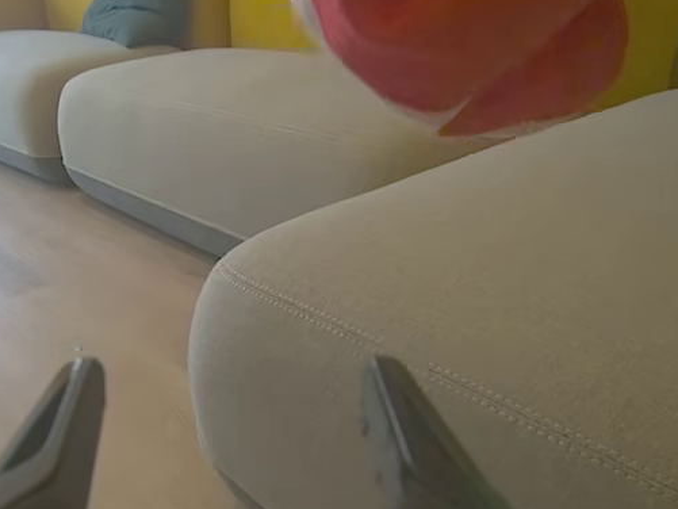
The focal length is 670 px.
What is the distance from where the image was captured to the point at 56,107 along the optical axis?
1631 mm

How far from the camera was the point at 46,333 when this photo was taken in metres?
1.100

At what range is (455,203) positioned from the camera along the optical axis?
0.661 metres

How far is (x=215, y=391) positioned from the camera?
63.0 centimetres

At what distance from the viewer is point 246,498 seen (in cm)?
67.4

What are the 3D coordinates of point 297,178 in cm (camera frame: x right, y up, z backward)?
(-7.2, 12.5, -109.4)

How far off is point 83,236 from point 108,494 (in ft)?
2.744

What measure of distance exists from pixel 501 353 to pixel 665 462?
0.115 meters

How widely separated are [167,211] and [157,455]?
0.647 meters

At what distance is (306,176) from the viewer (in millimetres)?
1082

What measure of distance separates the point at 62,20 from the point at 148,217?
4.314ft

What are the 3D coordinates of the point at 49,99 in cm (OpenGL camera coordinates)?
(-73.2, 39.5, -161.9)

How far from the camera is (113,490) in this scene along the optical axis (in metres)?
0.785

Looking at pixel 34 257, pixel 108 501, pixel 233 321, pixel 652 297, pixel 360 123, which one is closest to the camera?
pixel 652 297

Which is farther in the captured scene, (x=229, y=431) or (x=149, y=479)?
(x=149, y=479)

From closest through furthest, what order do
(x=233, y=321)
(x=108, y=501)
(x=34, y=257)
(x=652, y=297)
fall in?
(x=652, y=297) → (x=233, y=321) → (x=108, y=501) → (x=34, y=257)

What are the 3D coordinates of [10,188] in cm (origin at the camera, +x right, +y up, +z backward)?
(-91.6, 18.7, -175.9)

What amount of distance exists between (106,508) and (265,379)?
0.347 meters

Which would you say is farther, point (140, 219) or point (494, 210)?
point (140, 219)

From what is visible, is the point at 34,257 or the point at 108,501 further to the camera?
the point at 34,257

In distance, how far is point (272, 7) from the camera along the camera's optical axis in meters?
1.728

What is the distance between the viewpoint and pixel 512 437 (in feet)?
1.388

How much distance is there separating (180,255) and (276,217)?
338mm
